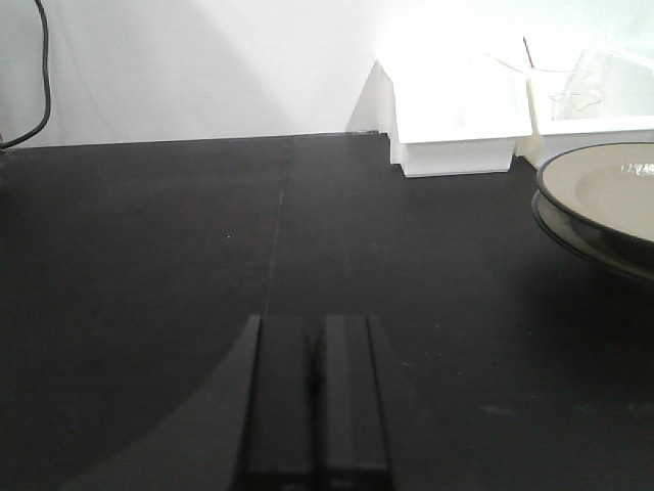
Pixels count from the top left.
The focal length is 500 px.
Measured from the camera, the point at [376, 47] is 77.1 centimeters away.
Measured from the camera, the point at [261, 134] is 83.2 centimeters away.
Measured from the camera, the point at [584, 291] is 41.1 centimeters away.
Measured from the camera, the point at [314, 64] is 78.2 centimeters away.
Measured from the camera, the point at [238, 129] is 82.9 centimeters away.
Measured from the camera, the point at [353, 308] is 40.8 centimeters away.
